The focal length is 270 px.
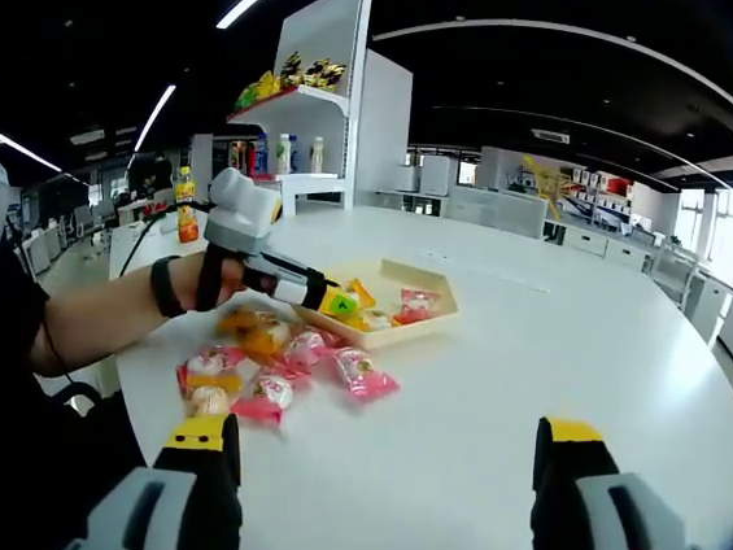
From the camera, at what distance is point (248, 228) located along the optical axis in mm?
234

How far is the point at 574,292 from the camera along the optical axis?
439 mm

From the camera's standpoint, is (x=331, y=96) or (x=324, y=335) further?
(x=331, y=96)

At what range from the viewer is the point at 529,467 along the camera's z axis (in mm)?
131

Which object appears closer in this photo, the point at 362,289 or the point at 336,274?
the point at 362,289

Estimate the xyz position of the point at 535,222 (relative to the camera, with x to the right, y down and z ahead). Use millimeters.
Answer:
(701, -231, 973)

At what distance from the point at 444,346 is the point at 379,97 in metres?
3.296

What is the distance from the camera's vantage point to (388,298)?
37.2cm

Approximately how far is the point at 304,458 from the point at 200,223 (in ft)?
3.551

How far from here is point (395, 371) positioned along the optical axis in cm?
24.2

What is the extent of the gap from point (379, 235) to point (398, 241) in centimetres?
7.5

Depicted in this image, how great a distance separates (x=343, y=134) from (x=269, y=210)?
1058 millimetres

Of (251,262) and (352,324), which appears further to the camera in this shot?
(352,324)

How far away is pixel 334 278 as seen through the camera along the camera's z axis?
412 millimetres

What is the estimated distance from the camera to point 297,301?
0.264m

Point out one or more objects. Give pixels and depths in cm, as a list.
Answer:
- long white bench (504, 366): 24.5 cm

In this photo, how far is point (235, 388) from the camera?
7.65 inches

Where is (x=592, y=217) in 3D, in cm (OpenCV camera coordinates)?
(523.2, -145.6, 467.2)
